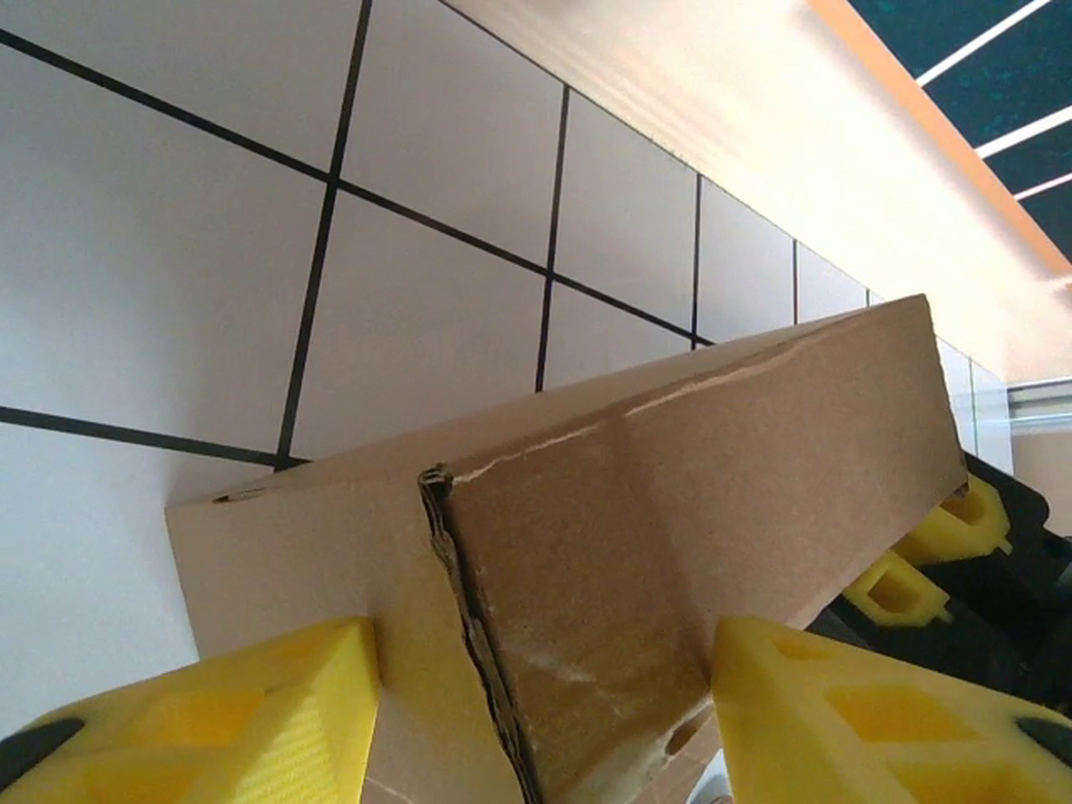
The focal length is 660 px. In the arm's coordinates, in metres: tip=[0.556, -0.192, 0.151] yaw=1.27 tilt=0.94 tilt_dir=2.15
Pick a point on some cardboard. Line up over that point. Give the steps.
Cardboard: at (615, 511)
Going straight down, the gripper lands at: (542, 646)
Gap right in the image ≈ 0.000 m
Gap up in the image ≈ 0.019 m
Image right, in the arm's axes = (cos(yaw), sin(yaw)) = (cos(1.27), sin(1.27)) = (0.296, 0.955)
Image up, in the arm's axes = (-sin(yaw), cos(yaw)) = (-0.955, 0.296)
Move = gap right × image right + gap up × image up = 0.000 × (0.296, 0.955) + 0.019 × (-0.955, 0.296) = (-0.018, 0.006) m
Target = tip + move = (0.556, -0.192) + (-0.018, 0.006) = (0.538, -0.186) m
Length of the move = √((-0.018)² + 0.006²) = 0.019 m
Lined up before moving (within 0.02 m)? 0.019 < 0.02, so yes
